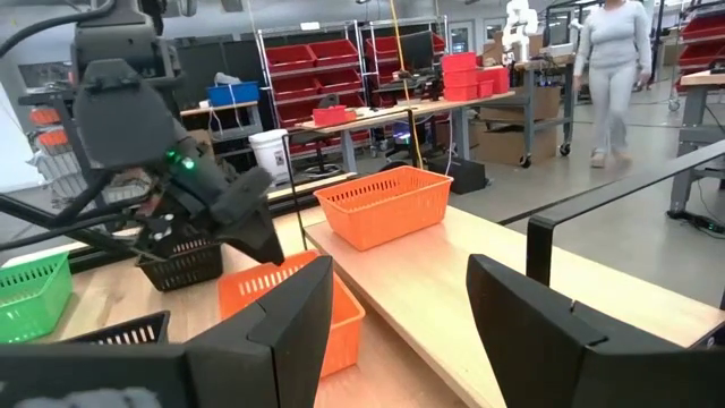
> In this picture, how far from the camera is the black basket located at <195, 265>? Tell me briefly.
Close to 0.495 m.
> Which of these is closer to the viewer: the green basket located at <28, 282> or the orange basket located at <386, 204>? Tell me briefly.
The orange basket is closer.
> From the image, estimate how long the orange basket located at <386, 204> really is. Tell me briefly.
Roughly 0.160 m at its longest.
